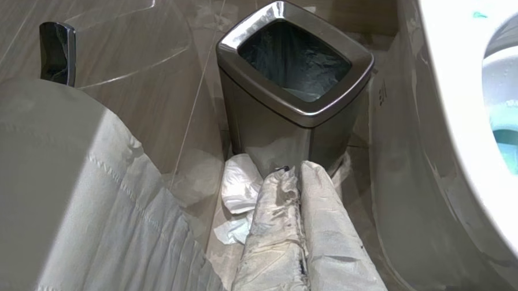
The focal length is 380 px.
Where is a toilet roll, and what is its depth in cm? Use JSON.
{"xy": [87, 235], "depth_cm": 14.8}
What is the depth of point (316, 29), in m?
0.64
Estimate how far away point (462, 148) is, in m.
0.36
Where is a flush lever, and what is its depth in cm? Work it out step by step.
Position in the image: (56, 32)
Endpoints: (41, 54), (75, 54)
Span in the image = 75 - 41 = 34 px
Physical span ~ 1.3 cm
Distance from the camera = focal length * physical span / span in the image = 380 * 1.3 / 34 = 14.5 cm
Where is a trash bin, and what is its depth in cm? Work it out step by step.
Position in the image: (295, 66)
Endpoints: (257, 165), (310, 13)
Span in the image = sqrt((310 - 257)**2 + (165 - 13)**2) = 161 px
Physical span ~ 29.8 cm
Distance from the camera = focal length * physical span / span in the image = 380 * 29.8 / 161 = 70.3 cm
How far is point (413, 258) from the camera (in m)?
0.62
